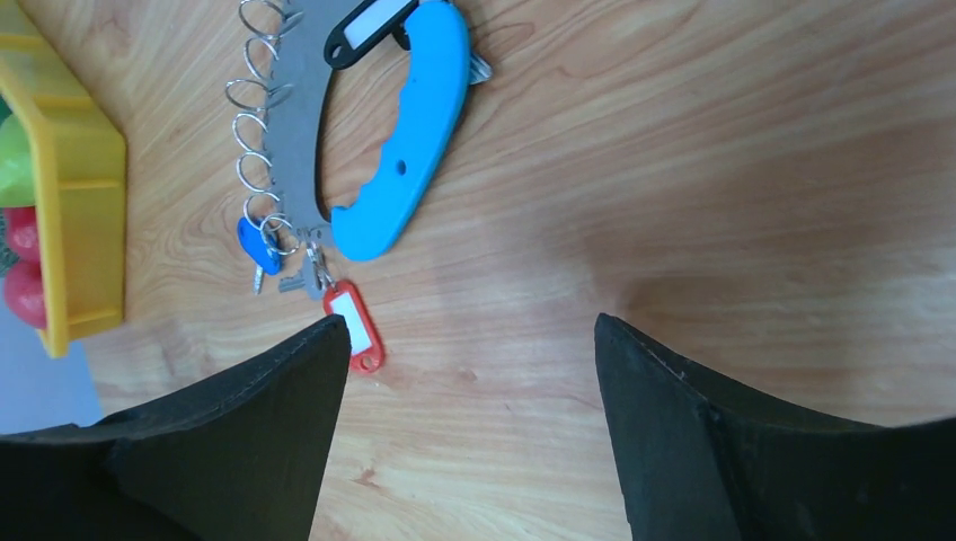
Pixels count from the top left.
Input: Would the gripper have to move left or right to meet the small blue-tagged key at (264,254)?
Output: Left, no doubt.
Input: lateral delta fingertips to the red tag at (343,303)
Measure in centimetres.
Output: From here, 6cm to the left.
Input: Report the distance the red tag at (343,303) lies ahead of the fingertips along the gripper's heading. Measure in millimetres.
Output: Estimated 59mm.
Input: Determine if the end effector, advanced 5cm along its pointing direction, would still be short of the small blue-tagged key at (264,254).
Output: yes
